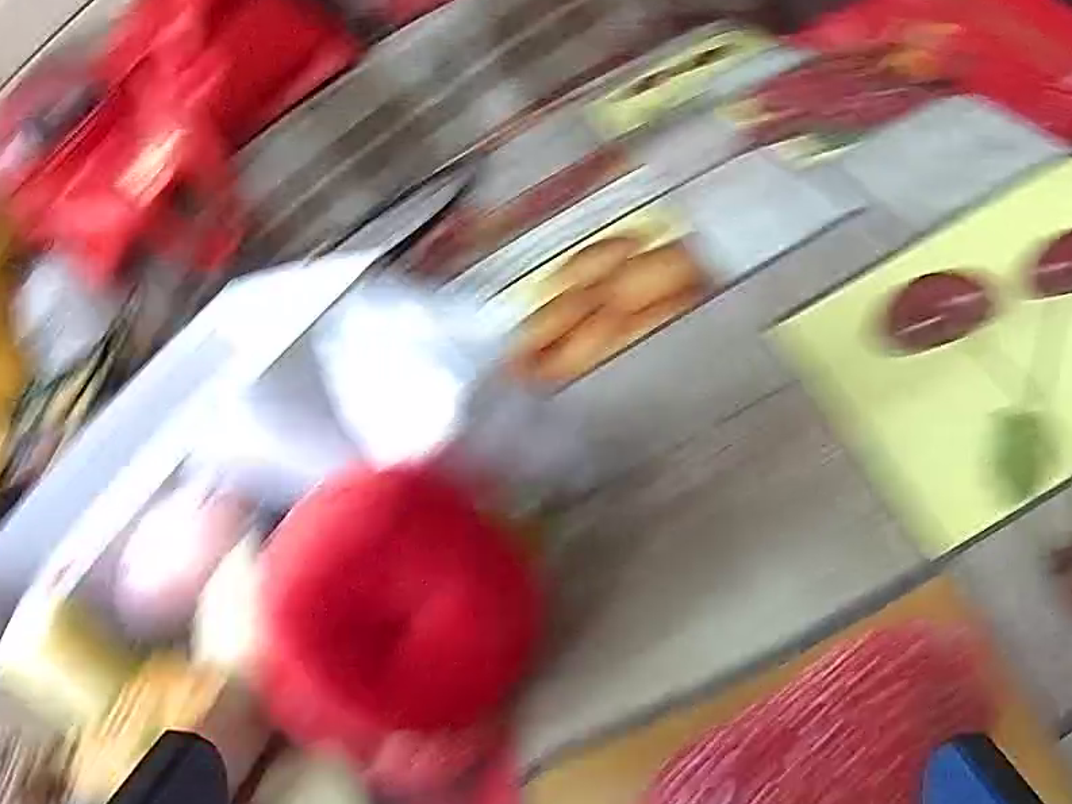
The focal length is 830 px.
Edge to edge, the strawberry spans 0.065 metres.
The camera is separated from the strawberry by 0.172 metres.
